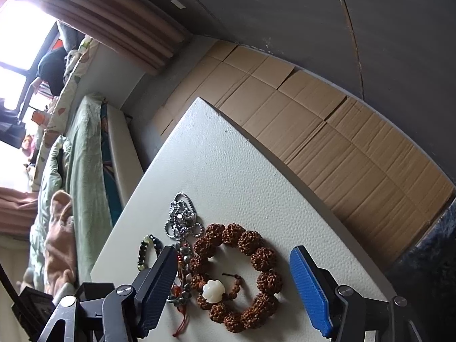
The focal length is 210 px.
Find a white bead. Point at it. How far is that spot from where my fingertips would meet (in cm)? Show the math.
Where the fingertips would meet: at (233, 253), depth ≈ 12.9 cm
White bead: at (212, 290), depth ≈ 15.0 cm
Ahead = object depth − fingertip depth = 15.0 − 12.9 = 2.1 cm
Right of the fingertips ≈ -1.6 cm
Down from the fingertips ≈ 3.7 cm
Total distance = √(ahead² + right² + down²) = √(2.1² + (-1.6)² + 3.7²) = 4.5 cm
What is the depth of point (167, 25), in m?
1.034
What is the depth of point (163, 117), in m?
1.141
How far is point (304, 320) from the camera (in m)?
0.124
